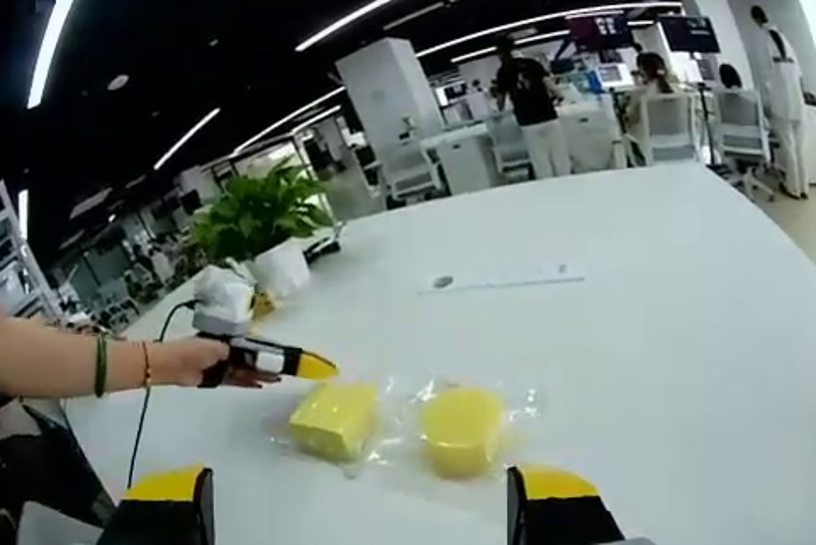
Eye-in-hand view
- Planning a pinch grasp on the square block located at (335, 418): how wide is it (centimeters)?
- 10.3 cm
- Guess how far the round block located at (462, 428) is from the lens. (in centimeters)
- 29.5 cm
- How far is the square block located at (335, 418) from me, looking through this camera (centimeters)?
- 37.4 cm
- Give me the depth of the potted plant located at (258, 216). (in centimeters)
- 81.5 cm
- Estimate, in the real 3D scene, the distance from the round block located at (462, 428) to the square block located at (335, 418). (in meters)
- 0.141 m
